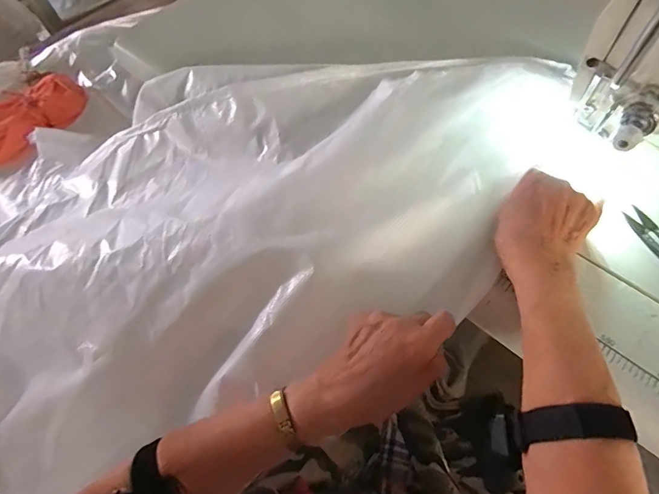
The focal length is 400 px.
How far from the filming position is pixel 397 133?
39.0 cm

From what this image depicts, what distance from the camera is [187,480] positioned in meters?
0.310

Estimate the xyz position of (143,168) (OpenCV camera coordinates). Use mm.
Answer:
(-232, -98, 522)

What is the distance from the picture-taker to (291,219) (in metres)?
0.363

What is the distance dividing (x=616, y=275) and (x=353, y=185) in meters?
0.255

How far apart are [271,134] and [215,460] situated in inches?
12.64

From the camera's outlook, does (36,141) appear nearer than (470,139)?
No

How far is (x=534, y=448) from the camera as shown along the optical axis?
26.3cm

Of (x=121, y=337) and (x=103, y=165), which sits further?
(x=103, y=165)

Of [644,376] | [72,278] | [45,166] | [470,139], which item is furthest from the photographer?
[45,166]

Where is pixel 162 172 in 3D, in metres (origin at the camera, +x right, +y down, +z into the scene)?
(-0.205, -0.092, 0.511)

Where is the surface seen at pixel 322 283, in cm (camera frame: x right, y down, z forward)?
(-0.5, 3.1, 35.1)

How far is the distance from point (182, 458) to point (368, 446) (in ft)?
0.832

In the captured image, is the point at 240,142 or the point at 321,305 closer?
the point at 321,305

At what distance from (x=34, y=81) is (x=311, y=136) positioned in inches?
30.55

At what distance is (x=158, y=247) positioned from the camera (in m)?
0.403

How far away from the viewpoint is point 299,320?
13.90 inches

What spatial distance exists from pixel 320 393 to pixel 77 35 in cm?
98.7

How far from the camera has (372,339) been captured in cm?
31.8

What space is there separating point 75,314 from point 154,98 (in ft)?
0.894

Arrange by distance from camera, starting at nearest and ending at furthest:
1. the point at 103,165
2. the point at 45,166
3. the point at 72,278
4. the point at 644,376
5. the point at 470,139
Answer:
the point at 644,376
the point at 470,139
the point at 72,278
the point at 103,165
the point at 45,166

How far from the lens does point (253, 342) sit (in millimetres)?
368

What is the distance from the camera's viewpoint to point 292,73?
45.6cm
